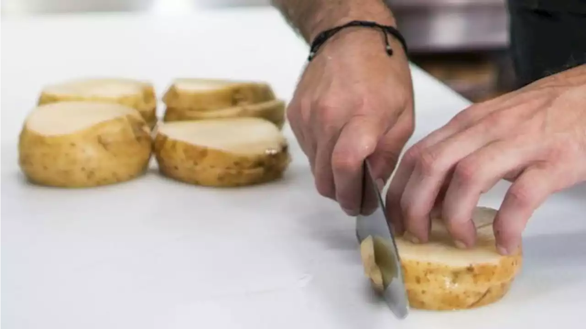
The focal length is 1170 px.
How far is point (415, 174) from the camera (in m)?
0.767
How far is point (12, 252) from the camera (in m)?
0.829
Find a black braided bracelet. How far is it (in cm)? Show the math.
Position in the image: (361, 24)
Opposite edges: (313, 39), (400, 32)
Apparent size = √((400 − 313)² + (39 − 32)²) = 87 px
True size ≈ 7.0 cm
Distance from the camera = focal length × true size / apparent size = 1170 × 7.0 / 87 = 94.1 cm
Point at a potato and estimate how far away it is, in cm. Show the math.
Position in the image: (450, 268)
Opposite edges: (365, 269), (521, 265)
Apparent size = √((521 − 365)² + (269 − 265)²) = 156 px
True size ≈ 10.0 cm
Distance from the camera = focal length × true size / apparent size = 1170 × 10.0 / 156 = 75.0 cm
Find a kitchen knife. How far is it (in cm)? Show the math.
Position in the image: (382, 245)
Opposite edges: (364, 161), (402, 318)
Apparent size = √((402 − 364)² + (318 − 161)²) = 162 px
True size ≈ 10.5 cm
Distance from the camera = focal length × true size / apparent size = 1170 × 10.5 / 162 = 75.8 cm
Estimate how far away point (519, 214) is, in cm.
74.2
